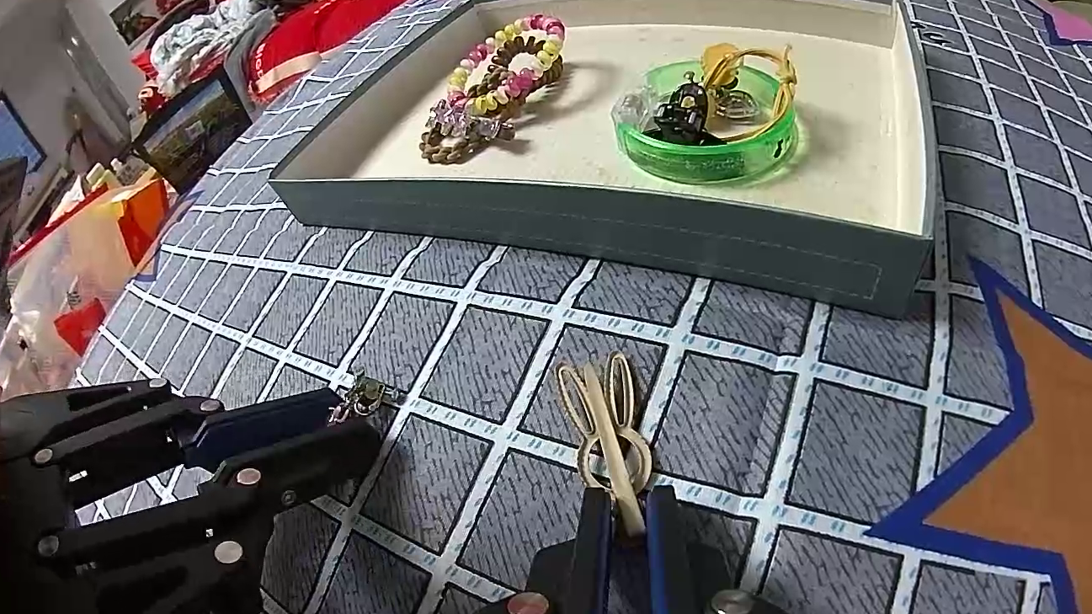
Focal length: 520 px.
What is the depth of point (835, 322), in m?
0.145
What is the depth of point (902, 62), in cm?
18.8
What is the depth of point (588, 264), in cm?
17.6
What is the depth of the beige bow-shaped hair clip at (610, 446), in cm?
14.3
